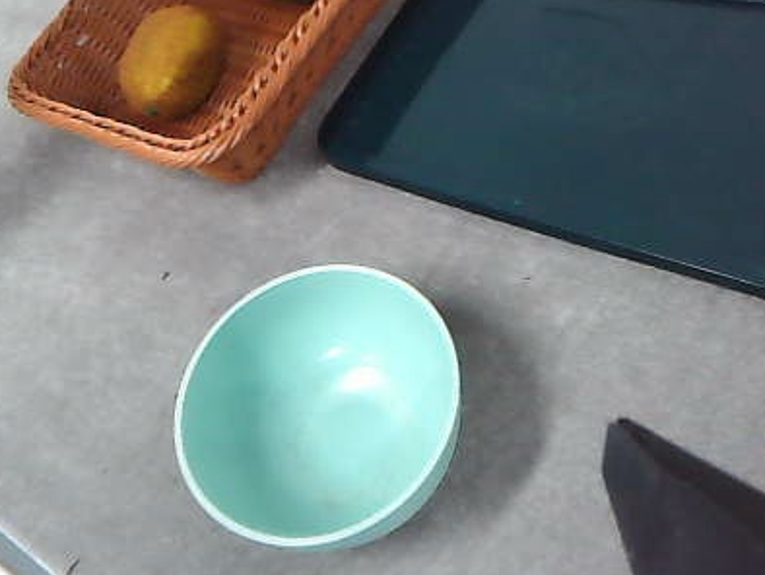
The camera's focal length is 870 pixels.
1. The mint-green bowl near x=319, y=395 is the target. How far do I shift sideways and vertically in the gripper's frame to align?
Right by 1.7cm, down by 14.0cm
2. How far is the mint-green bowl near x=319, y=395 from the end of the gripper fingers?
Around 28.2cm
